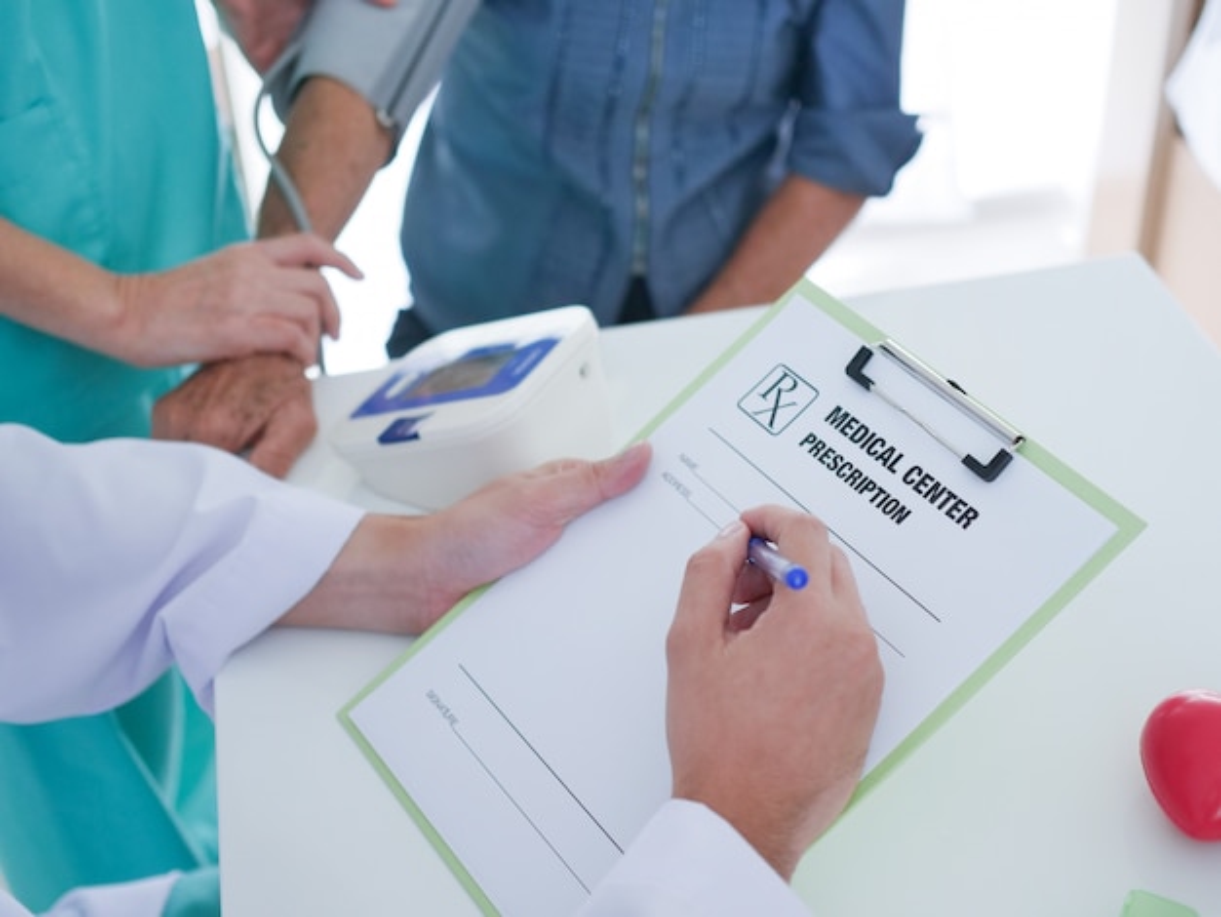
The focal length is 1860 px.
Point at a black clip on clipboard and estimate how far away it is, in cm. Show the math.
Pixel: (948, 397)
Opposite edges: (859, 350), (1011, 457)
Span in pixels = sqrt((1011 - 859)**2 + (457 - 350)**2) = 186 px
Real span ~ 9.0 cm
Distance from the camera = focal length * real span / span in pixels = 1860 * 9.0 / 186 = 90.0 cm
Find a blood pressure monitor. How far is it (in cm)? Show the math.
Pixel: (480, 406)
Opposite edges: (344, 457), (599, 363)
Span in pixels = sqrt((599 - 344)**2 + (457 - 363)**2) = 272 px
Real span ~ 16.2 cm
Distance from the camera = focal length * real span / span in pixels = 1860 * 16.2 / 272 = 110.8 cm
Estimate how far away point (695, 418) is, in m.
0.98
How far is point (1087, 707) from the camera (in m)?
0.94
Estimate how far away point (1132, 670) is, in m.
0.96
